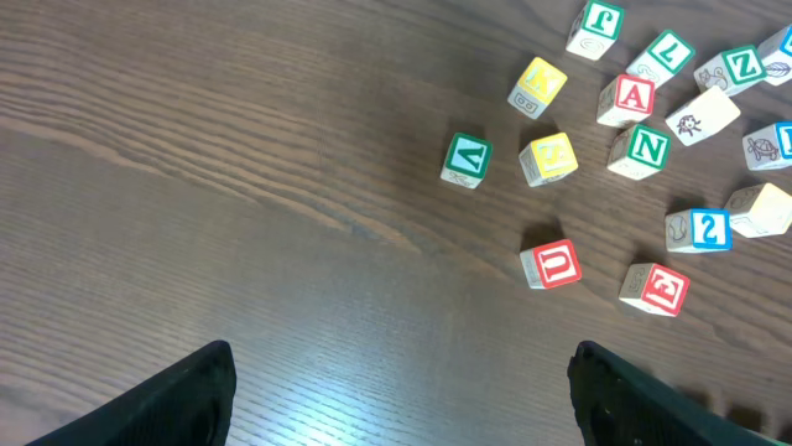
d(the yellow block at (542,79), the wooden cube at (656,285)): 17.5 cm.
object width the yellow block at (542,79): 2.9 cm.
